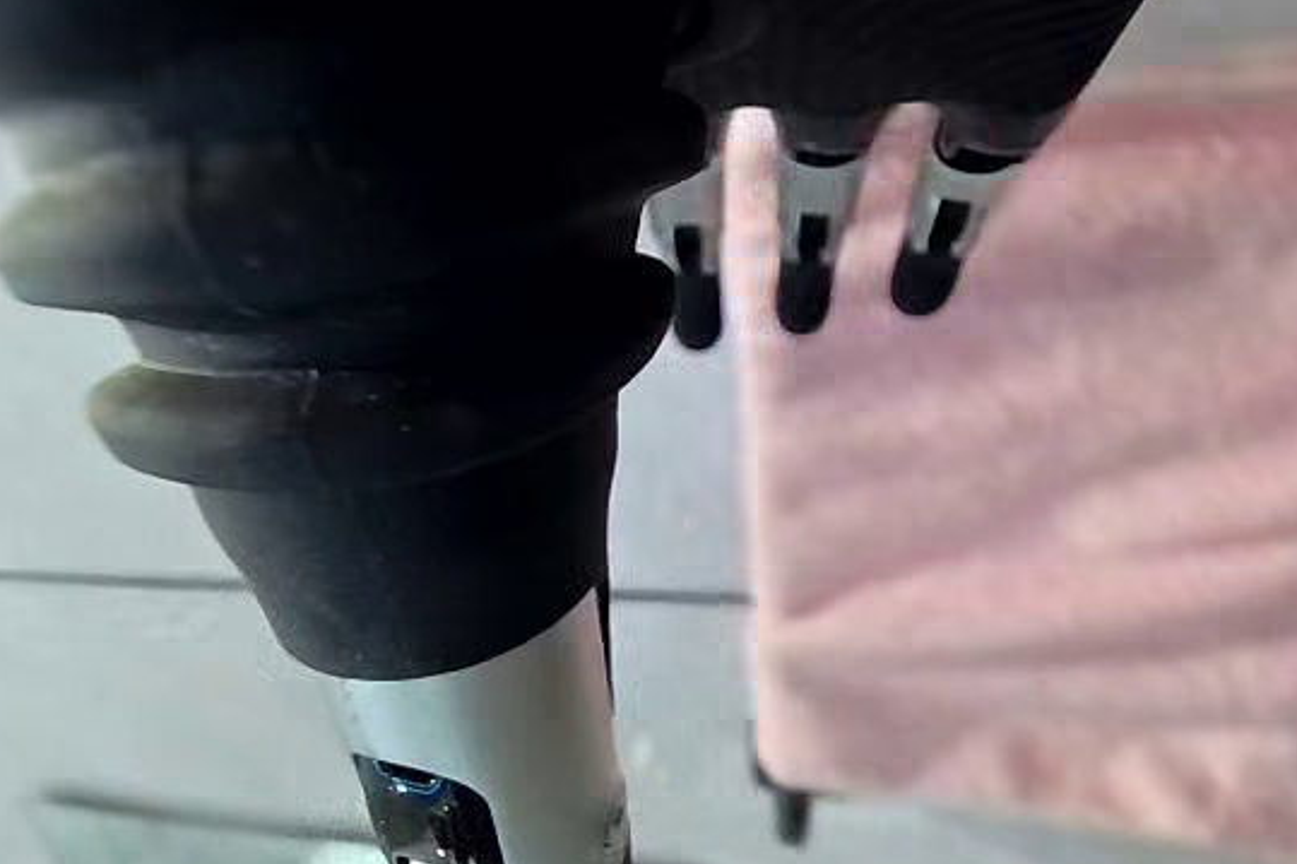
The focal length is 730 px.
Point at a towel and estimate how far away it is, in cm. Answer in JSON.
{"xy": [1144, 494], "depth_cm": 25.6}
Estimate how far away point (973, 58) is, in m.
0.08
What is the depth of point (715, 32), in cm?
6.1
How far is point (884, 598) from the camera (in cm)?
29.2
